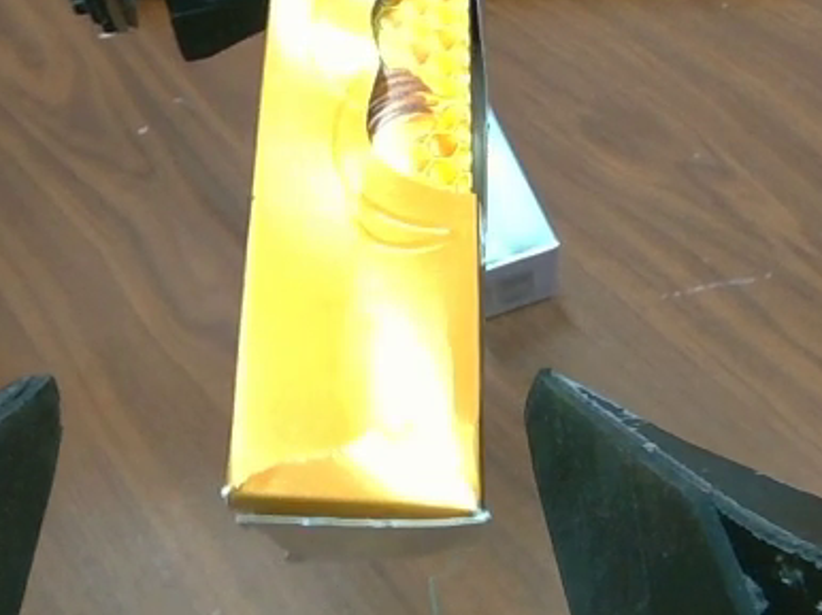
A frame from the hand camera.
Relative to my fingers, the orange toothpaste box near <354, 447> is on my right.
